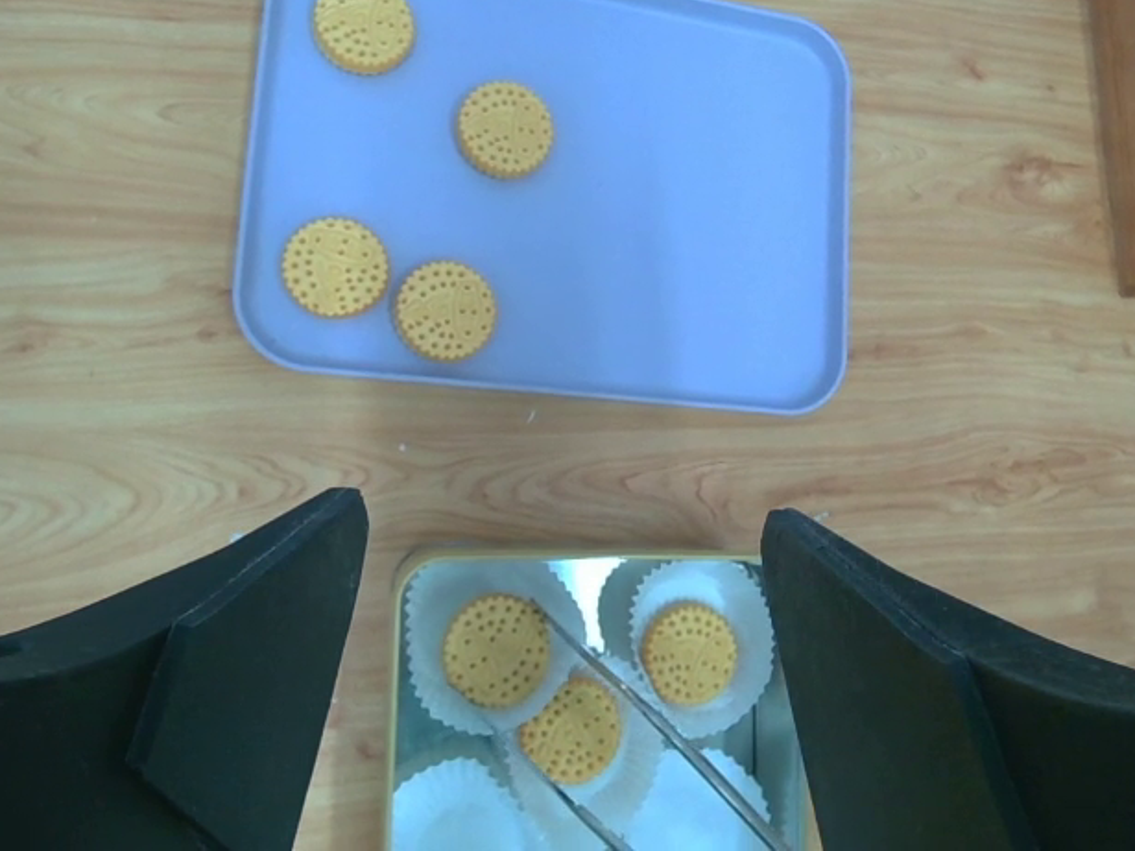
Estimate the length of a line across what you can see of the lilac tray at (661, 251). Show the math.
Real size ≈ 31.3 cm
Opposite edges: (247, 153), (848, 206)
Size in pixels = √((848 − 247)² + (206 − 153)²) = 603 px
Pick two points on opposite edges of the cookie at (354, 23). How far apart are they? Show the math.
Real size ≈ 4.8 cm
Opposite edges: (312, 23), (414, 23)
Size in pixels = 414 − 312 = 102 px
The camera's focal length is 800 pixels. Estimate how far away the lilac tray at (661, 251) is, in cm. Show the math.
Distance = focal length × real size ÷ size in pixels = 800 × 31.3 ÷ 603 = 41.5 cm
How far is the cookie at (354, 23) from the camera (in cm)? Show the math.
Distance = focal length × real size ÷ size in pixels = 800 × 4.8 ÷ 102 = 37.6 cm
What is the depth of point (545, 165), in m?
0.406
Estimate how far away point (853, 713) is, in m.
0.101
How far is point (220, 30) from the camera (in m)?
0.377
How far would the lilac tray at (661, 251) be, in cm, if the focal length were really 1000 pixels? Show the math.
Distance = focal length × real size ÷ size in pixels = 1000 × 31.3 ÷ 603 = 51.9 cm
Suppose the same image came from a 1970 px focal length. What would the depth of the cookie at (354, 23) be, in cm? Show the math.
Distance = focal length × real size ÷ size in pixels = 1970 × 4.8 ÷ 102 = 92.7 cm
